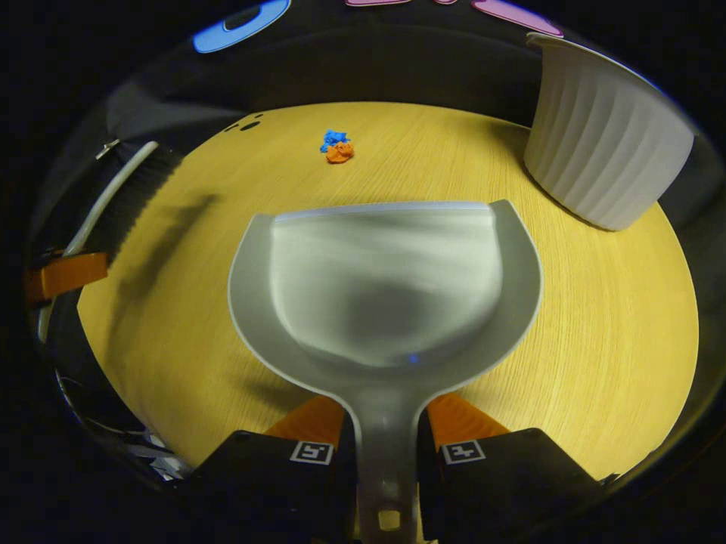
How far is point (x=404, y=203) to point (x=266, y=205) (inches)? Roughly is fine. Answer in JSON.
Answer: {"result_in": 6}
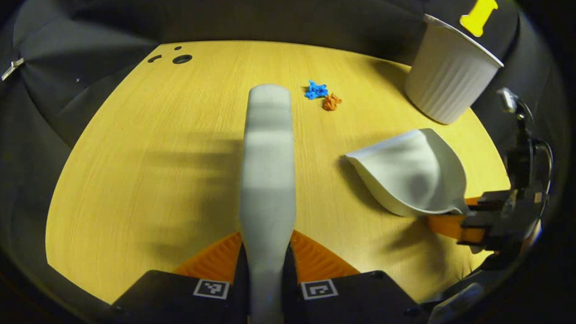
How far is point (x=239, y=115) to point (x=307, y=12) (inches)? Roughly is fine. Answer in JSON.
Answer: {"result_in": 15}
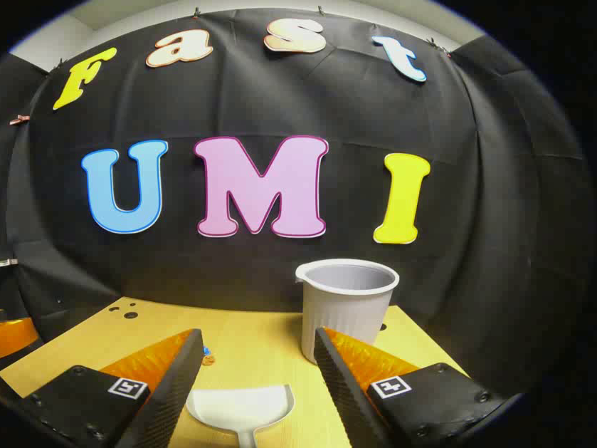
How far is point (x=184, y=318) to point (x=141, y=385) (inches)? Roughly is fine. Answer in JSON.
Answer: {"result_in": 26}
